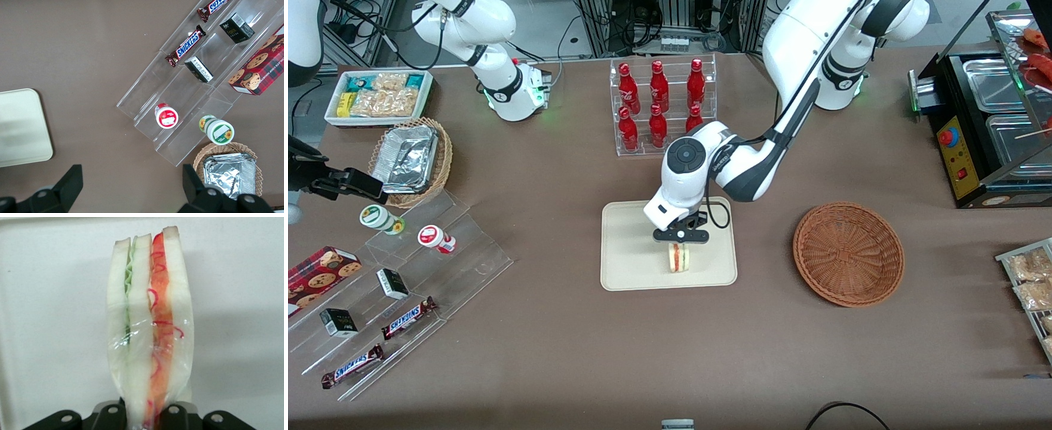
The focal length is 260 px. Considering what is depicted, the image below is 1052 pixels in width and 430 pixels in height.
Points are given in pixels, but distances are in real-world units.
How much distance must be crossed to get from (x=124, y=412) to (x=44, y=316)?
0.561 ft

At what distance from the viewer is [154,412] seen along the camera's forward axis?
5.11 inches

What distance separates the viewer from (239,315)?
252 mm

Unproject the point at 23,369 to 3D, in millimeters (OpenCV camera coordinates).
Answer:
(-116, 45, 273)

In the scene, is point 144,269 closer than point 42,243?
Yes

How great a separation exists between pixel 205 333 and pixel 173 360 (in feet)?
0.428

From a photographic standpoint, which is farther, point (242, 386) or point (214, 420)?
point (242, 386)

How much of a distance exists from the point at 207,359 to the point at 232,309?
57 mm

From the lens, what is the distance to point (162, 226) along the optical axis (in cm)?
24.1

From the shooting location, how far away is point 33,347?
0.269 m

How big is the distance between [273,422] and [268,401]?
2.5cm

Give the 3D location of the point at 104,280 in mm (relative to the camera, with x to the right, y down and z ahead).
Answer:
(-36, -41, 253)

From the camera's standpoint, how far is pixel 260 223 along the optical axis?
23.5 centimetres

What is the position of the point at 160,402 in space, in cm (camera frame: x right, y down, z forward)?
(0.9, 3.9, 13.1)

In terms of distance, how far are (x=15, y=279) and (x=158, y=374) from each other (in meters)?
0.189

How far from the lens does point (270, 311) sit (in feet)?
0.819

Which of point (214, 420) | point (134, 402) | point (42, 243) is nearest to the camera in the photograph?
point (214, 420)

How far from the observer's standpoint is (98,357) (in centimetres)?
26.7

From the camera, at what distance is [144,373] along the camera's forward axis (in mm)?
136

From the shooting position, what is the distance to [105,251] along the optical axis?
0.248 meters

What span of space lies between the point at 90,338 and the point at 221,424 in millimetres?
181

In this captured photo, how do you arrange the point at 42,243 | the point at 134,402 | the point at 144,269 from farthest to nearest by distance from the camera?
1. the point at 42,243
2. the point at 144,269
3. the point at 134,402
